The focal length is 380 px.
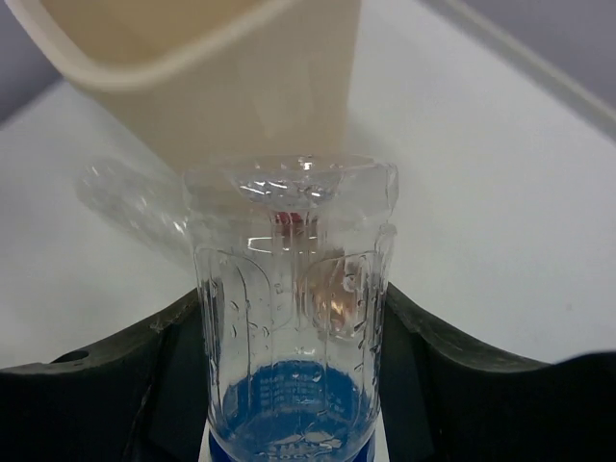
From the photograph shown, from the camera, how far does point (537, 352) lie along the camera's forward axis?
373 millimetres

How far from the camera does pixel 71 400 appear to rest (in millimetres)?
52

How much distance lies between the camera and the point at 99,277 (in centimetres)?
41.8

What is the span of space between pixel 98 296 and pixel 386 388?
39.4 cm

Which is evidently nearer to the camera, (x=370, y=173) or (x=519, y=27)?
(x=370, y=173)

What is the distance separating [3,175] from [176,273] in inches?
10.12

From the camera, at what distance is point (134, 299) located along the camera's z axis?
1.344 ft

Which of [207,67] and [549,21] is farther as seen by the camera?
[549,21]

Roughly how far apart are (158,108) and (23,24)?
0.071 m

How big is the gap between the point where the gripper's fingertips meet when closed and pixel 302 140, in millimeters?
235

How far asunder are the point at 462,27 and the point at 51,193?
1.769 feet

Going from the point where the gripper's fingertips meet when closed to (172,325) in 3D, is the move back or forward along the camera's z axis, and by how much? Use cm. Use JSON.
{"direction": "back", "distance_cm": 5.5}

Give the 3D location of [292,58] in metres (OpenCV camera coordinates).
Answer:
(-0.011, -0.112, 0.242)

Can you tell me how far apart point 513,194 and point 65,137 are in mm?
531

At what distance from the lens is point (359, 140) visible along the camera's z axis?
1.439 feet

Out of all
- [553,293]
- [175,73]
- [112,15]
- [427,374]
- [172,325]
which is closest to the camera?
[427,374]

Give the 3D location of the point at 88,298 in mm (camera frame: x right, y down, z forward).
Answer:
(-243, 71, 413)

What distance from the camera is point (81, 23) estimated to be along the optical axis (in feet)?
0.930

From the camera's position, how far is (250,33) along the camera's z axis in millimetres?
201

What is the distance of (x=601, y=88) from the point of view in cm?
44.0

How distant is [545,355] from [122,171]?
499 mm

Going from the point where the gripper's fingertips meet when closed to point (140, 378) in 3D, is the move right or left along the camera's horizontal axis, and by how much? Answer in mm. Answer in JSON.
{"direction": "left", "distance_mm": 27}

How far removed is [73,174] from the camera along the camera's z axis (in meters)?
0.450

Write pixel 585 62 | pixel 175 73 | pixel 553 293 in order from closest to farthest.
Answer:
pixel 175 73
pixel 553 293
pixel 585 62

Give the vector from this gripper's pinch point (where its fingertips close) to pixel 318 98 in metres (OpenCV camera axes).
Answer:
(0.012, -0.131, 0.164)

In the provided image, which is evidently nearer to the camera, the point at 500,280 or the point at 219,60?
the point at 219,60

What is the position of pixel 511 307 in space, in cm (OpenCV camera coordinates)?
(20.5, 7.5, 38.5)
